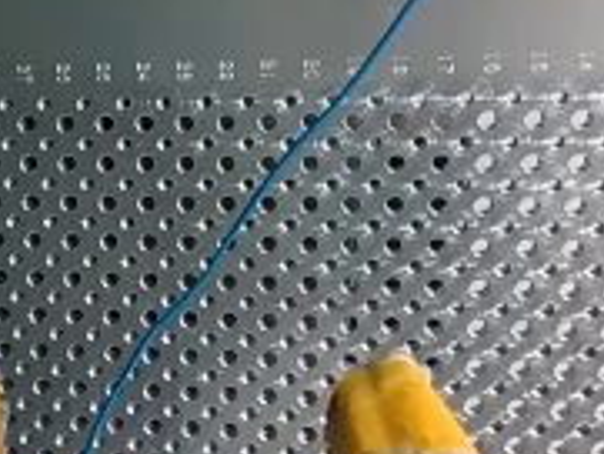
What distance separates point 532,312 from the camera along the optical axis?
0.497 meters

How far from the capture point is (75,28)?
47.4 centimetres

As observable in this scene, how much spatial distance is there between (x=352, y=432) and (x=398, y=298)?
379 millimetres

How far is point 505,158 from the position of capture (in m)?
0.480

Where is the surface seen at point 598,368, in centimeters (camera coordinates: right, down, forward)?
(13.9, 6.7, 50.2)

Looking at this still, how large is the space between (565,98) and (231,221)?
16.1 centimetres

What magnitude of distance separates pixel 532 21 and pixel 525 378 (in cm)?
16.8

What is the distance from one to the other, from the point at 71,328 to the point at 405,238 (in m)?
0.175

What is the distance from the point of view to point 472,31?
1.533 feet

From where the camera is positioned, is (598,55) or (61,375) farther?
(61,375)

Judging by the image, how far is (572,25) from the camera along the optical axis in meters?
0.465

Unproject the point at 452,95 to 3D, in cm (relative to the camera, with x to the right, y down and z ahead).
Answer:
(6.7, -6.0, 47.4)

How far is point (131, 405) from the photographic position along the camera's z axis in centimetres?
51.9

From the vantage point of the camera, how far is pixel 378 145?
1.589ft

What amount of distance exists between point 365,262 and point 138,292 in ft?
0.374

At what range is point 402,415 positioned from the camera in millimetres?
120

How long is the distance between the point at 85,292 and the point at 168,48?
131mm

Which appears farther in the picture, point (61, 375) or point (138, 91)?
point (61, 375)

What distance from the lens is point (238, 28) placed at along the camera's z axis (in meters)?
0.471

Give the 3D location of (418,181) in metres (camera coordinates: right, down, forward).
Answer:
(0.054, -0.021, 0.489)

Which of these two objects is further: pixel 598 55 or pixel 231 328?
pixel 231 328
